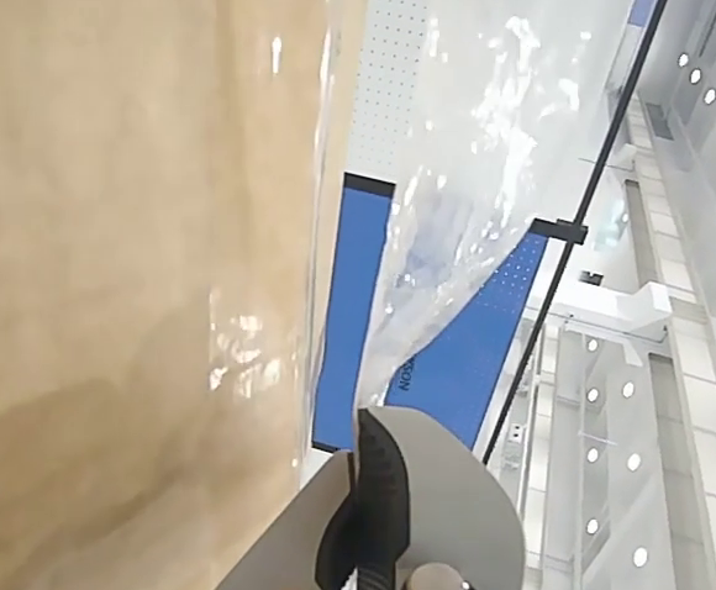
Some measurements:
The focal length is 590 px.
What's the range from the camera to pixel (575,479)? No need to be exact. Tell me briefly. Measured from the camera, pixel (575,479) is 669 centimetres away.
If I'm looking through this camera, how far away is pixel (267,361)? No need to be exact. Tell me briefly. In this image, the depth of pixel (267,361) is roughly 13 centimetres.
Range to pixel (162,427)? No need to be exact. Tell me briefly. Pixel (162,427) sits 10 centimetres from the camera.
